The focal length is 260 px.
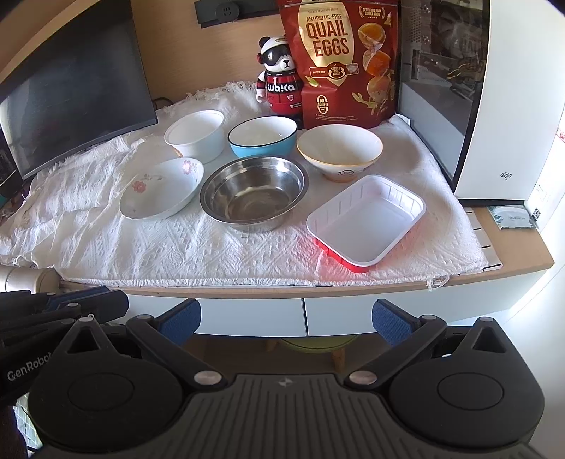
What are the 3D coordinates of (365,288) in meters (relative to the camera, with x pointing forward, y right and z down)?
(0.322, 0.102, 0.062)

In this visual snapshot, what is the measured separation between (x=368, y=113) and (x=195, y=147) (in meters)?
0.406

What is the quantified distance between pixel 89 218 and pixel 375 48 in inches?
29.73

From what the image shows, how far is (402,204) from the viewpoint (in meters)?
0.392

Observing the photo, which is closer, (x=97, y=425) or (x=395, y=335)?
(x=97, y=425)

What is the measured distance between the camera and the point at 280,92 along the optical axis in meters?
0.537

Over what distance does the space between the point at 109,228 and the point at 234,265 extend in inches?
12.39

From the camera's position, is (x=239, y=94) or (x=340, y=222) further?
(x=239, y=94)

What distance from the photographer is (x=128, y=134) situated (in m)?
0.587

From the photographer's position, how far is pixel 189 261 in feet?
1.242

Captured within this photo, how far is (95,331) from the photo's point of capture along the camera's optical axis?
66mm

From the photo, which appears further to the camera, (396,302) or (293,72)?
(293,72)

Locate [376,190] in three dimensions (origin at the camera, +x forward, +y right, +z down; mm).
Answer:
(414, 151, -82)

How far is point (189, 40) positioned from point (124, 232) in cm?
53.4

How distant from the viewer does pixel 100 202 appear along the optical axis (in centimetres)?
49.7

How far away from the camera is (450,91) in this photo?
33.3 centimetres

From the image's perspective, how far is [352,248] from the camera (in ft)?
1.183

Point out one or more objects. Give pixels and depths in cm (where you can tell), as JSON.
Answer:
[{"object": "steel bowl", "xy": [254, 194], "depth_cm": 45.6}, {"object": "white paper bowl", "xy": [196, 136]}, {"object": "blue bowl", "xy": [263, 138]}, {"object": "cream bowl", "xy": [338, 150], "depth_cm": 47.8}, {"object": "desk", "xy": [522, 263]}, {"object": "quail egg bag", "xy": [340, 63], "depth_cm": 46.0}]
